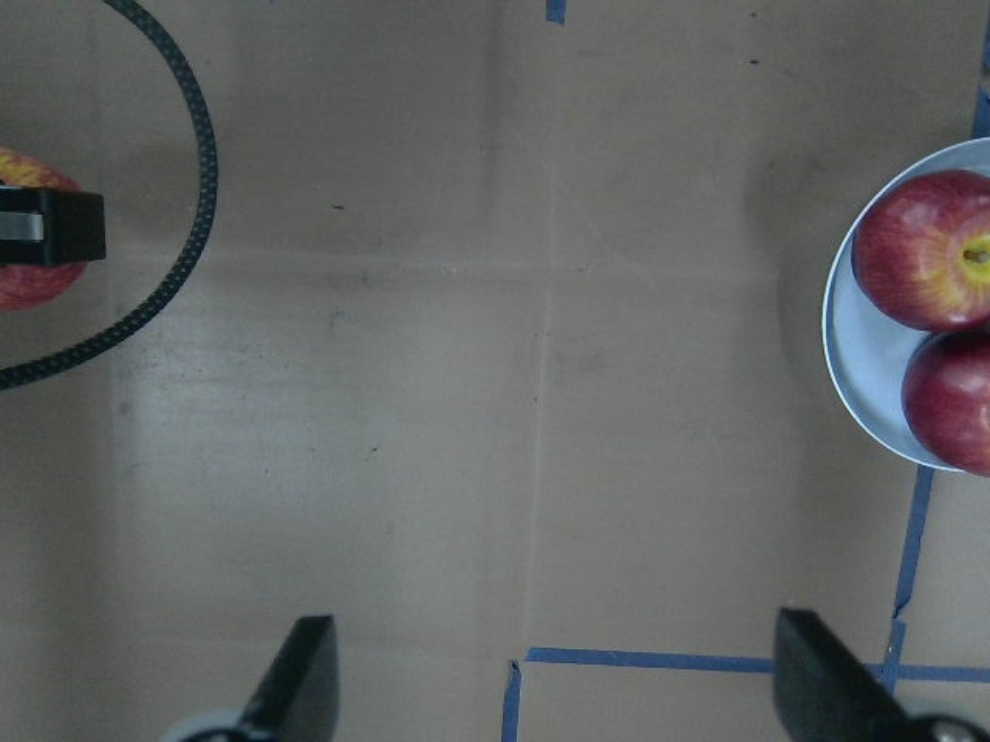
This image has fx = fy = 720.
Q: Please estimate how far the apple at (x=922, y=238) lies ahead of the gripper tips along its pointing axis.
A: 18.4 cm.
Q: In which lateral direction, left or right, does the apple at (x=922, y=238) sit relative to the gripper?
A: Right.
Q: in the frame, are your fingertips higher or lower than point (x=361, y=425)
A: Lower.
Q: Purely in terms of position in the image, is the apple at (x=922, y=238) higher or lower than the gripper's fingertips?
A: Higher.
